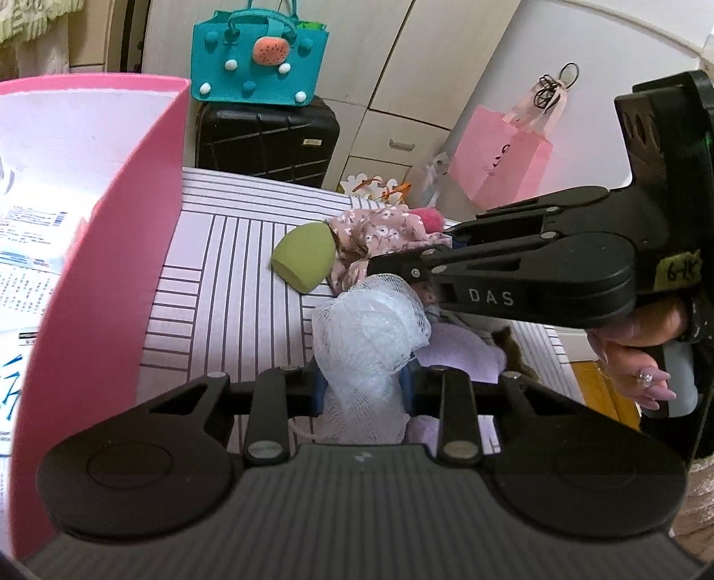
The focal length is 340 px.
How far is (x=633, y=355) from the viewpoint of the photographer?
4.37 inches

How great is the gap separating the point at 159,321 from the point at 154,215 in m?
0.06

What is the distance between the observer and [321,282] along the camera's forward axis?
0.24 meters

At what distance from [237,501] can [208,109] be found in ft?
2.54

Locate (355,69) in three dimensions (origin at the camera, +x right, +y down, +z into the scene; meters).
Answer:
(-0.014, -0.586, 0.823)

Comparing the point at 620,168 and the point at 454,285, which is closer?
the point at 454,285

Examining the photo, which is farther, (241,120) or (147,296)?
(241,120)

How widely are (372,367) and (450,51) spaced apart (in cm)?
105.2

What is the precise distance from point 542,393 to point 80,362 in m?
0.14

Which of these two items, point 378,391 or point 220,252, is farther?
point 220,252

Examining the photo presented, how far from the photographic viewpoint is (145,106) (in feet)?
0.53

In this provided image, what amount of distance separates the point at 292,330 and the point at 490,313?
12.8 centimetres

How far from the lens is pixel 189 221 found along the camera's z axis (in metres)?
0.23

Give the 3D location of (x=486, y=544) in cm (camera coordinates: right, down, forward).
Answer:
(1.8, 3.9, 3.3)

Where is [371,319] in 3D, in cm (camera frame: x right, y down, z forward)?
(0.4, 1.6, 11.8)

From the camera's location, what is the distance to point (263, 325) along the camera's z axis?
0.657 ft

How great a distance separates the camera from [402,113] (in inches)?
38.80

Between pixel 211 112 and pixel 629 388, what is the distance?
0.80 meters

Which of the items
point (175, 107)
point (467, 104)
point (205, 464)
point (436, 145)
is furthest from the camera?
point (436, 145)

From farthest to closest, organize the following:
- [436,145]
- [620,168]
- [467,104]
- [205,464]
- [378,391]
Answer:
[436,145] > [467,104] > [620,168] > [378,391] > [205,464]

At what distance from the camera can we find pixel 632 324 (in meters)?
0.10

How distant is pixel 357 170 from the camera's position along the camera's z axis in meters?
1.13

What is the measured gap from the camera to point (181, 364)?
16.2cm
